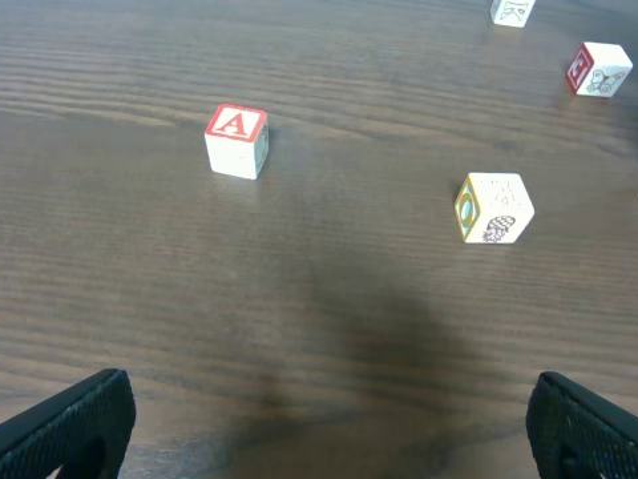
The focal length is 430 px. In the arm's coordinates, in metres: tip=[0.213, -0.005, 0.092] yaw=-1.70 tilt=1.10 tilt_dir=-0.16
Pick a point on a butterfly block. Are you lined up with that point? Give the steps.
Butterfly block: at (597, 72)
Where the gripper would land if lowered vertically: (306, 470)
Gap right in the picture ~ 0.214 m
Gap up in the picture ~ 0.273 m
Picture right, in the arm's axes = (cos(yaw), sin(yaw)) = (cos(-1.70), sin(-1.70)) = (-0.129, -0.992)
Picture up, in the arm's axes = (-sin(yaw), cos(yaw)) = (0.992, -0.129)
Move = gap right * picture right + gap up * picture up = 0.214 * (-0.129, -0.992) + 0.273 * (0.992, -0.129) = (0.243, -0.248) m
Target = tip + move = (0.213, -0.005) + (0.243, -0.248) = (0.456, -0.253) m
Distance to move = sqrt(0.243**2 + (-0.248)**2) = 0.347 m
Lined up (within 0.02 m)? 0.347 >= 0.02, so no
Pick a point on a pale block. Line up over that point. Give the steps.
Pale block: at (493, 208)
Where the gripper would land if lowered vertically: (306, 470)
Gap right in the picture ~ 0.094 m
Gap up in the picture ~ 0.122 m
Picture right, in the arm's axes = (cos(yaw), sin(yaw)) = (cos(-1.70), sin(-1.70)) = (-0.129, -0.992)
Picture up, in the arm's axes = (-sin(yaw), cos(yaw)) = (0.992, -0.129)
Move = gap right * picture right + gap up * picture up = 0.094 * (-0.129, -0.992) + 0.122 * (0.992, -0.129) = (0.109, -0.109) m
Target = tip + move = (0.213, -0.005) + (0.109, -0.109) = (0.322, -0.114) m
Distance to move = sqrt(0.109**2 + (-0.109)**2) = 0.154 m
Already lined up (within 0.02 m)? 0.154 >= 0.02, so no
